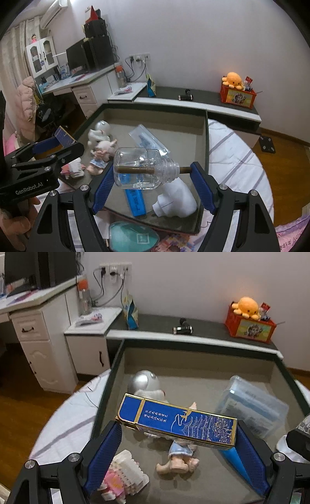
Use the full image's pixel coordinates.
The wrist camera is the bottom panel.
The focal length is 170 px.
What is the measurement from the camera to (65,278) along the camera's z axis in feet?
2.859

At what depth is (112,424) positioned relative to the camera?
10.4 cm

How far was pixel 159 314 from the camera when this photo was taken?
1223mm

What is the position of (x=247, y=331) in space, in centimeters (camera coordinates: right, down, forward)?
(61.8, -31.6, 100.1)

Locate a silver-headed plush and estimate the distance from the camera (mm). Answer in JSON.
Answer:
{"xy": [146, 383], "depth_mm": 206}

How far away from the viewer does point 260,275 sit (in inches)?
34.76

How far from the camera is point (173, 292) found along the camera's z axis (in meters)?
1.094

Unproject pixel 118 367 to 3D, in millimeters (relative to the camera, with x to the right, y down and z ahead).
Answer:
(-53, -15, 242)

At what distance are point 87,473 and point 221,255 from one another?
126.2cm

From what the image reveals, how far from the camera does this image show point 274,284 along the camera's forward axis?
0.897 metres

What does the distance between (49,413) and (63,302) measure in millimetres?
749

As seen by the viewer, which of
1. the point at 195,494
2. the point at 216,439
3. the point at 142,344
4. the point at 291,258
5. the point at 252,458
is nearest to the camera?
the point at 252,458

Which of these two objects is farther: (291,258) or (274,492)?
(291,258)

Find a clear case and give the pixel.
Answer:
(253,407)

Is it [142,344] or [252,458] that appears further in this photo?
[142,344]

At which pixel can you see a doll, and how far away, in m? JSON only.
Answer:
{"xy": [179, 457], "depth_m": 0.154}

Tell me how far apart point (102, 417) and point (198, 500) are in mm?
139

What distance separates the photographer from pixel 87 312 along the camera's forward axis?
111.7cm

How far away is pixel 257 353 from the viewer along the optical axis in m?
0.262

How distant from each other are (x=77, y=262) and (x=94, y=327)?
57.0 centimetres

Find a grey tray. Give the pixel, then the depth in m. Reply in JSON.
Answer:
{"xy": [198, 358], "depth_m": 0.279}
